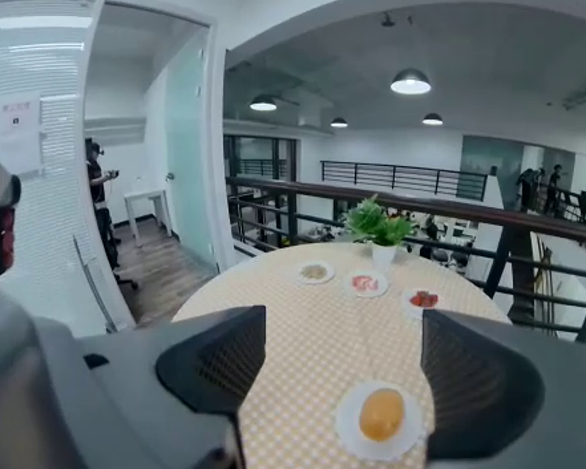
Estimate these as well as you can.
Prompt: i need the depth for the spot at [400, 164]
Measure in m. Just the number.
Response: 6.00

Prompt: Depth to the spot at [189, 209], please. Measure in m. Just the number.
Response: 2.11

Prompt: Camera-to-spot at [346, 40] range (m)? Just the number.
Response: 2.69

